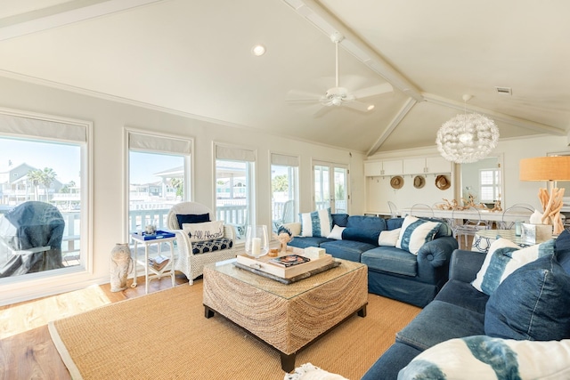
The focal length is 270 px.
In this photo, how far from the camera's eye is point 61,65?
2.85 meters

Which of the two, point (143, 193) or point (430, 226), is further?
point (143, 193)

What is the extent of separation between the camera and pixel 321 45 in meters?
3.49

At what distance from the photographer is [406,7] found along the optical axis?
247cm

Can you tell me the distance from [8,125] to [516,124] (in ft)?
25.9

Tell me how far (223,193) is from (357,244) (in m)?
2.51

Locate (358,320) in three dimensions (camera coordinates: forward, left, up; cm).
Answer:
(241, -66, -117)

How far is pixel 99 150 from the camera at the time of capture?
337 centimetres

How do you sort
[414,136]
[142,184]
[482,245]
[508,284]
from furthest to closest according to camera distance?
1. [414,136]
2. [142,184]
3. [482,245]
4. [508,284]

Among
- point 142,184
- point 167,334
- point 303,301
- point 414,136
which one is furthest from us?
point 414,136

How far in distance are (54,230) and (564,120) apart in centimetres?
803

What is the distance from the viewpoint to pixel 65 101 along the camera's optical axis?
3.13 m

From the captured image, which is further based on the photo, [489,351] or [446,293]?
[446,293]

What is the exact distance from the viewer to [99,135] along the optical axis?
132 inches

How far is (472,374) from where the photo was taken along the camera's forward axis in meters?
0.56

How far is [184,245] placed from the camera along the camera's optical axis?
336cm

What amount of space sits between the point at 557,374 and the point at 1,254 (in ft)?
14.4

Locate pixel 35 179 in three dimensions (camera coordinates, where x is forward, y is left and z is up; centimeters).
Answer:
(308, 287, 12)

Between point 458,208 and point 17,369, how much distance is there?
20.5 ft

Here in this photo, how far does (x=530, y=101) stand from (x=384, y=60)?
2.48 meters

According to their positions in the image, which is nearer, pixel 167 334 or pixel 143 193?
pixel 167 334

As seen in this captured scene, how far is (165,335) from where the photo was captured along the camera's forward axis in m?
2.17

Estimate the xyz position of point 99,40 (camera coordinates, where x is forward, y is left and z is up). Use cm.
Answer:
(269, 186, 150)
